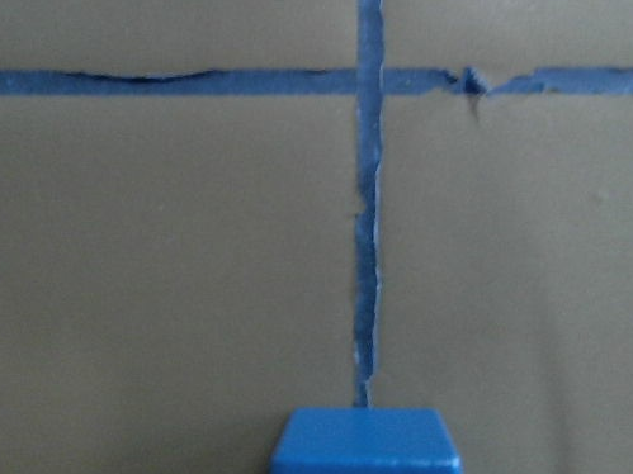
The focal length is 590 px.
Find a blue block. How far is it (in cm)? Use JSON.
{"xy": [329, 446], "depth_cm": 16.3}
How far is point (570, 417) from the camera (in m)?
0.199
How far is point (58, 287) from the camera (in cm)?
21.1
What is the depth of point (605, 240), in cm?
20.5
